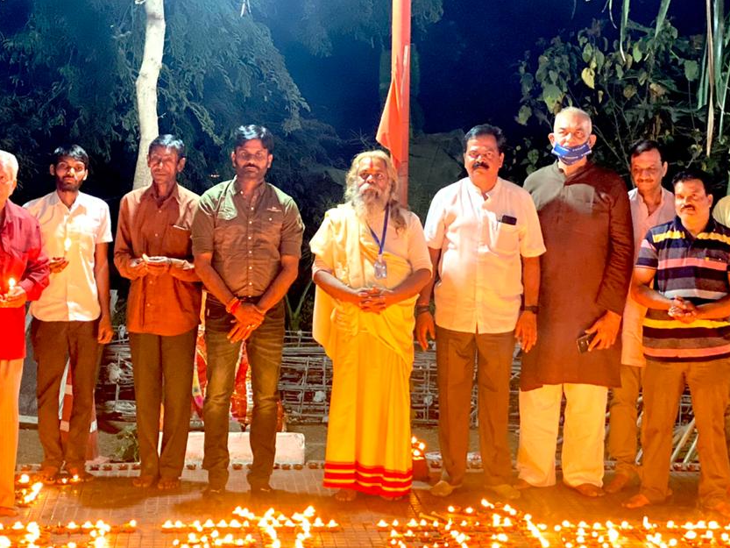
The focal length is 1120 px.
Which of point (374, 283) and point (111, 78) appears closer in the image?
point (374, 283)

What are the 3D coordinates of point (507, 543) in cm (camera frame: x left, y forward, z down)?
(-62, 483, 117)

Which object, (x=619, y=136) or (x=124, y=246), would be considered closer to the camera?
(x=124, y=246)

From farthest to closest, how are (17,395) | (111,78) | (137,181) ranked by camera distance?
(111,78), (137,181), (17,395)

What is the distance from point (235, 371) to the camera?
5594 mm

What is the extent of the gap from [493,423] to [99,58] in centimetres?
774

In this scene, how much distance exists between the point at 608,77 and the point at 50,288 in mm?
6890

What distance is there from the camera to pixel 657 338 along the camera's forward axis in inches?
211

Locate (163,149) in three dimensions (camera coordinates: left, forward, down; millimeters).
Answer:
(992, 5510, -612)

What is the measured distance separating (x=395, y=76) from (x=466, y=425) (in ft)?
5.98

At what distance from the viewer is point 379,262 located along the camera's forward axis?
5405mm

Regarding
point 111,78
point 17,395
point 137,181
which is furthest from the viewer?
point 111,78

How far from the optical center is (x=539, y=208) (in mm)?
5700

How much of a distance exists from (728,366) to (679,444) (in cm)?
115

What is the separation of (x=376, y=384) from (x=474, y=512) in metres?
0.76

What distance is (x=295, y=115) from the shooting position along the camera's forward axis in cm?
1289

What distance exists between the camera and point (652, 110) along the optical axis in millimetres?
10537

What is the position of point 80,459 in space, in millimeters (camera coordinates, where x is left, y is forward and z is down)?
(1460, 5710, 948)

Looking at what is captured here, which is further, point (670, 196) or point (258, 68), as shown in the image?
point (258, 68)

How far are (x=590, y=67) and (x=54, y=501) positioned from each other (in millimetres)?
6351

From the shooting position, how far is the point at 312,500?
17.8 feet

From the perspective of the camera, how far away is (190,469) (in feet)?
19.6

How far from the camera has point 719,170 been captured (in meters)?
11.1
